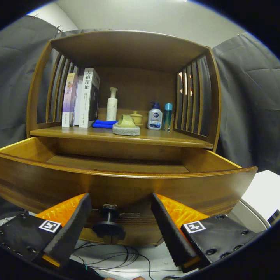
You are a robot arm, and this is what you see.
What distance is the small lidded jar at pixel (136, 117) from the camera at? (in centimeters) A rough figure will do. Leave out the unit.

54

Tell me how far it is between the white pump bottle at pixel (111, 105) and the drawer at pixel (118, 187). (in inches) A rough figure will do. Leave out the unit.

18

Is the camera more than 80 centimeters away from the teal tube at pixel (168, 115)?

No

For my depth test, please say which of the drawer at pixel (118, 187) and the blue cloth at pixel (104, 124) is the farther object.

blue cloth

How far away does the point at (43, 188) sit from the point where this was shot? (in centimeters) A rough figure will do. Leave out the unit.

12

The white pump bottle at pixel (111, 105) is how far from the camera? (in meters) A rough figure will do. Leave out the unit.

0.51

